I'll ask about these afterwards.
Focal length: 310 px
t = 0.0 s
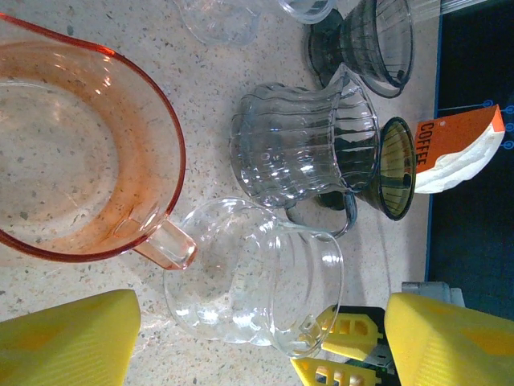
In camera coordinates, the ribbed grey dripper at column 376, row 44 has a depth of 0.276 metres.
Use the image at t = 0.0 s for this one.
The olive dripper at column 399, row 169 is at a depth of 0.363 metres.
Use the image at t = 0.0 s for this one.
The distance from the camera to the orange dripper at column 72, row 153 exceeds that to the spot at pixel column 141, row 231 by 0.051 metres.
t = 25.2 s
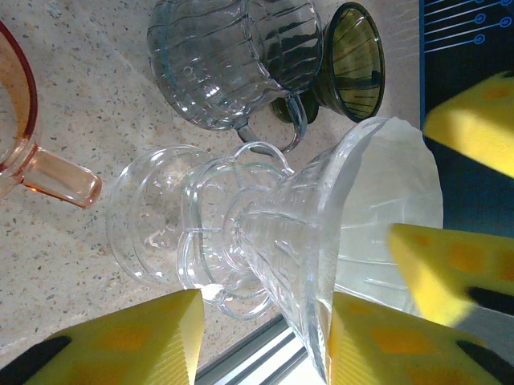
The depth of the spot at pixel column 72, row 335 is 0.063 metres.
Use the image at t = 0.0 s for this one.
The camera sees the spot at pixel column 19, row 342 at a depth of 0.066 metres.
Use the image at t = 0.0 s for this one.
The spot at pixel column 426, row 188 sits 0.568 metres from the camera.
